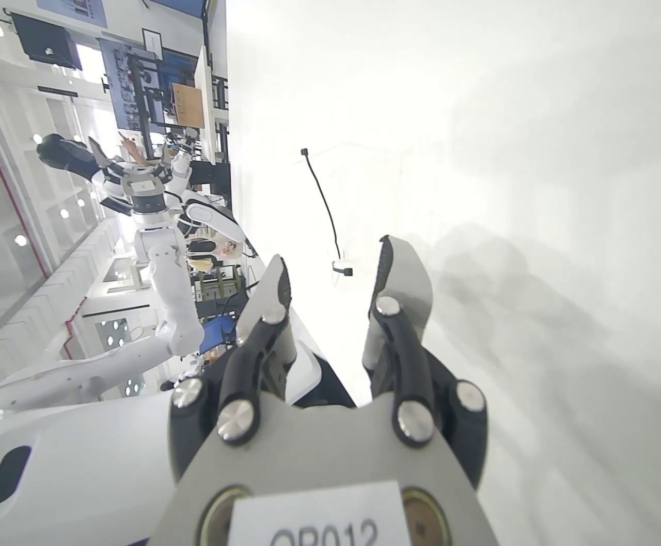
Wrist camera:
(1) Which is closer: pixel (262, 125), the white table near (438, 102)?
Solution: The white table near (438, 102).
(2) Which is closer: pixel (192, 59), pixel (177, 116)?
Solution: Pixel (177, 116).
(3) Which is closer: pixel (86, 443), pixel (151, 415)?
Solution: Pixel (86, 443).
